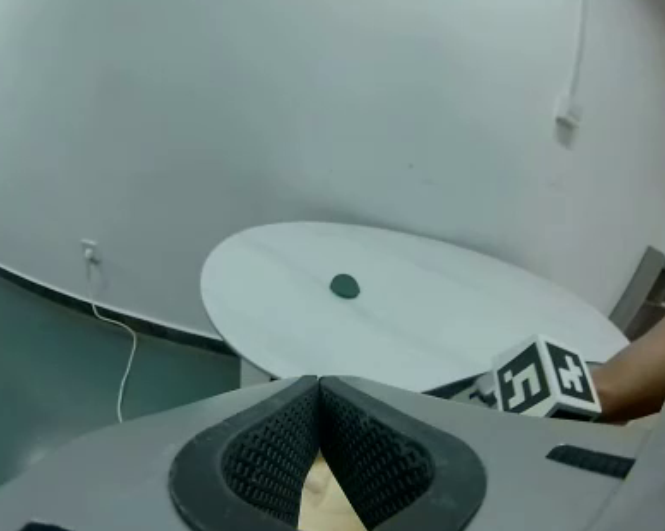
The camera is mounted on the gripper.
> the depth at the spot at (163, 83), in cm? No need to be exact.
Looks like 63 centimetres.
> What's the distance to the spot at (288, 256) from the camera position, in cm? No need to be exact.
Somewhere near 56 centimetres.
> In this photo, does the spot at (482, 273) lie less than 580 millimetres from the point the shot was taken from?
nope
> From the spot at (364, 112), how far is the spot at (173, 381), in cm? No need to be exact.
About 130 centimetres apart.
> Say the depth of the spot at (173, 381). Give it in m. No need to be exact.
Looks like 0.99 metres.
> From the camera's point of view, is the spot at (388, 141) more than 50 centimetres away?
yep
